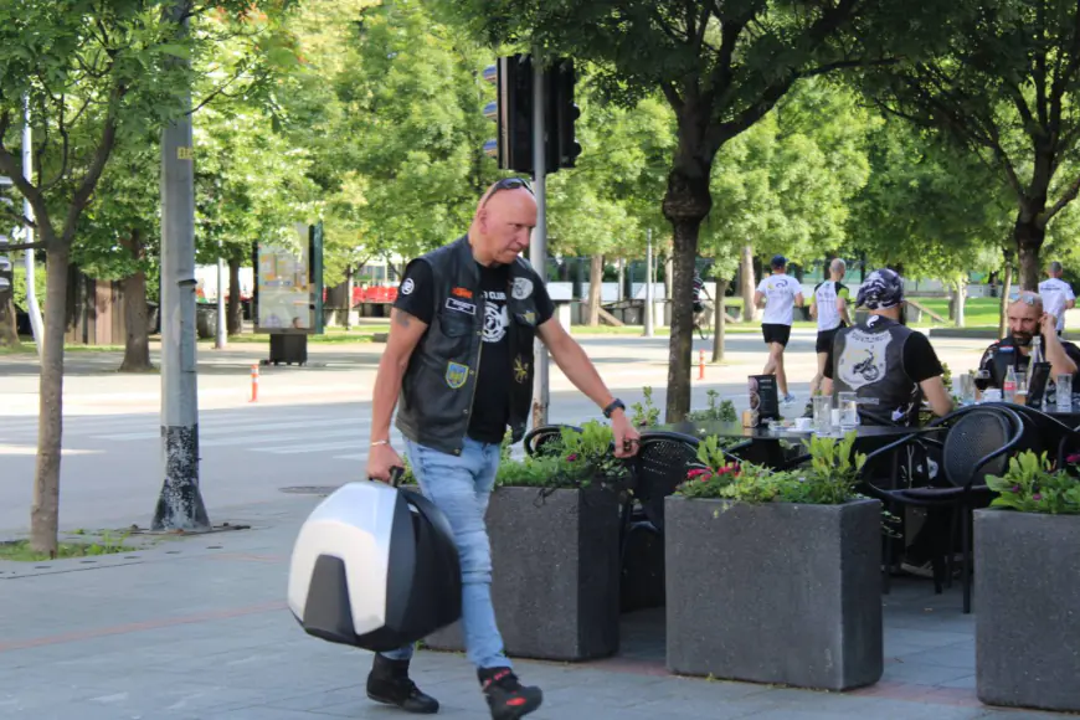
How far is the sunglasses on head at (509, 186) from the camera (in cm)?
621.1
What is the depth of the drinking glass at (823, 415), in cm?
867.2
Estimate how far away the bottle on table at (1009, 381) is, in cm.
1093.0
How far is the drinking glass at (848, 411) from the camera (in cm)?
878.1
